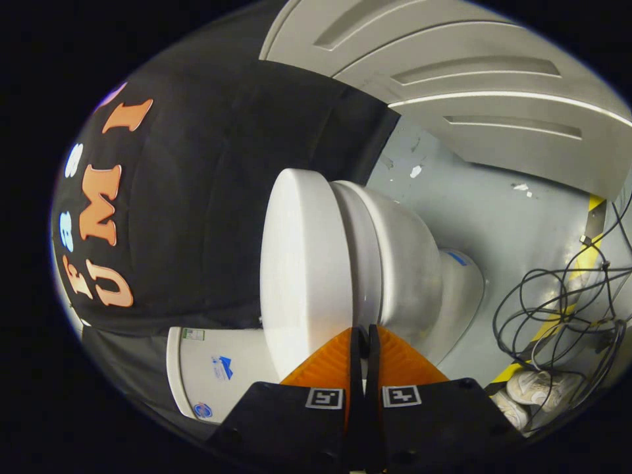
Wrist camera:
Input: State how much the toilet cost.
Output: I can't tell the toilet's price from the photo.
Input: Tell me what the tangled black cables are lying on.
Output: The tangled black cables are lying on the grey floor, over some yellow tape.
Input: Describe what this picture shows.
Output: A fisheye view shows a gripper with orange fingers in front of a white toilet, with a black cloth backdrop bearing letters, pale grey panels, and a tangle of black cables on the floor.
Input: Is point [280, 97] farther from the camera than the point seen at [496, 112]?
Output: Yes
